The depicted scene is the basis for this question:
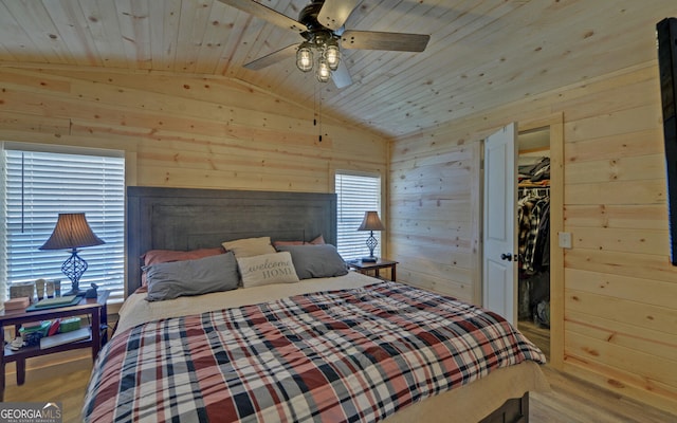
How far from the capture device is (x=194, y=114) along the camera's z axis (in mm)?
3061

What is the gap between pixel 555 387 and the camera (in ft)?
7.57

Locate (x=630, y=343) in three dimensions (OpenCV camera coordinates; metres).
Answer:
(2.07, 0.93, 2.16)

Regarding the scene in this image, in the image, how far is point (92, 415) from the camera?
100cm

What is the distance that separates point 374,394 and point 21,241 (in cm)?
297

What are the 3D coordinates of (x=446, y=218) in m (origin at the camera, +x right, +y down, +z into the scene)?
(1.24, 0.08, 3.51)

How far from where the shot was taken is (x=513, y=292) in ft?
8.45

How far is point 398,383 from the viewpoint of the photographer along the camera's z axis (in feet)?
4.09

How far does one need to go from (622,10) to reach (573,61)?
1.51 ft

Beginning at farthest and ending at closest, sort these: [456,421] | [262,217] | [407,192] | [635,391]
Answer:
[407,192]
[262,217]
[635,391]
[456,421]

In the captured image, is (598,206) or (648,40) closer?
(648,40)

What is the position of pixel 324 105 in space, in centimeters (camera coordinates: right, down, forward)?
(-17, -126, 363)

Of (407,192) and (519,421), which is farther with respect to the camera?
(407,192)

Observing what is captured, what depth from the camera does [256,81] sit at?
10.8ft

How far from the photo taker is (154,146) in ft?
9.48

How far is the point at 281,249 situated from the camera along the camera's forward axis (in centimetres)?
300

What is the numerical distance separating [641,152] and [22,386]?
4748 mm

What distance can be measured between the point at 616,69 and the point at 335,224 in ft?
9.32

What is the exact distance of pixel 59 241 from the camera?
86.1 inches

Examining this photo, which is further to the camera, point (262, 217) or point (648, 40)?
point (262, 217)

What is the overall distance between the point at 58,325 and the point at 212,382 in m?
2.12

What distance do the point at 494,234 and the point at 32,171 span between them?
3964mm

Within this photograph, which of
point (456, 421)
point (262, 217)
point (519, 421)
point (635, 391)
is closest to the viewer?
point (456, 421)
